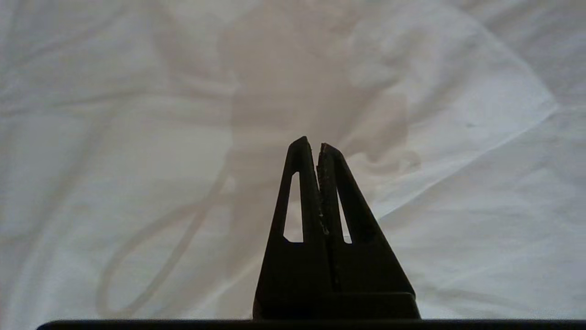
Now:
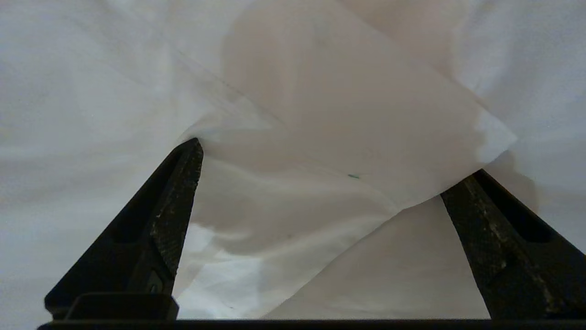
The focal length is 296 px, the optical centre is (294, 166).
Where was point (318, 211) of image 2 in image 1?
[430, 149]
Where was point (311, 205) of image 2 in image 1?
[427, 144]
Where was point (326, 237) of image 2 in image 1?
[431, 166]
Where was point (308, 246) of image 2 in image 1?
[419, 171]
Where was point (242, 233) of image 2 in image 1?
[380, 160]
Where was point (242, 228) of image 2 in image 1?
[380, 157]
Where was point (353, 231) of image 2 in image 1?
[446, 163]
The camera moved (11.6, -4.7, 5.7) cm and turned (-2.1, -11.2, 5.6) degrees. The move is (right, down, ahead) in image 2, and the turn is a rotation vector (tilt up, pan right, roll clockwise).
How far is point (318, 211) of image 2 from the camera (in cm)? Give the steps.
Match in image 1: (430, 149)
Lens distortion: small
Corrected for the turn = (430, 149) rotated by (2.1, 11.2, -5.6) degrees = (505, 117)
Shift in x = 505 − 318 = 187 px
Pixels from centre = 505 − 294 = 211 px
Depth = (focal length × move right − pixels from centre × move ahead) / shift = (296 × 11.6 − 211 × 5.7) / 187 = (3433.6 − 1202.7) / 187 = 2230.9 / 187 = 11.9 cm
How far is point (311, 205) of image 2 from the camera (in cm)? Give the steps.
Match in image 1: (427, 144)
Lens distortion: small
Corrected for the turn = (427, 144) rotated by (2.1, 11.2, -5.6) degrees = (501, 112)
Shift in x = 501 − 311 = 190 px
Pixels from centre = 501 − 294 = 207 px
Depth = (focal length × move right − pixels from centre × move ahead) / shift = (296 × 11.6 − 207 × 5.7) / 190 = (3433.6 − 1179.9) / 190 = 2253.7 / 190 = 11.9 cm
